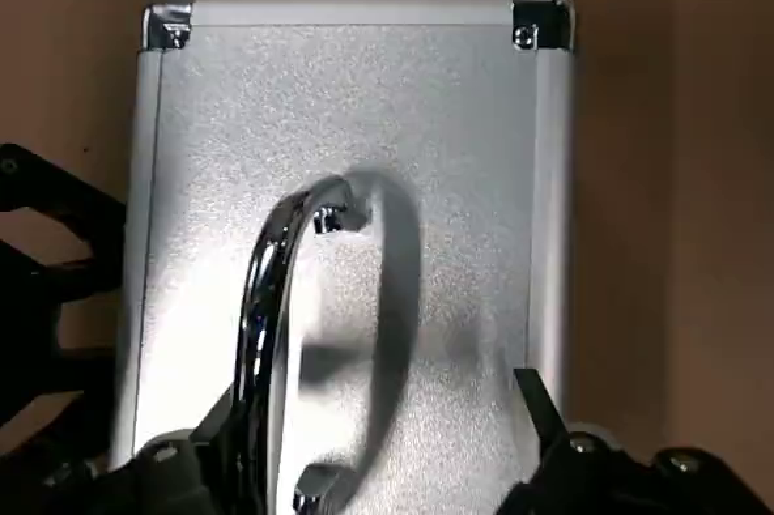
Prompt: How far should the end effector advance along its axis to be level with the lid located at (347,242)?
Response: The lid located at (347,242) is 1.7 cm ahead.

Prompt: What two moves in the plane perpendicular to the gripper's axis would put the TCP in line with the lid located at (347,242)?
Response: It's 1.6 cm left and 4.0 cm up in the gripper's frame.

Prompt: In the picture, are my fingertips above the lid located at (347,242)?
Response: No.

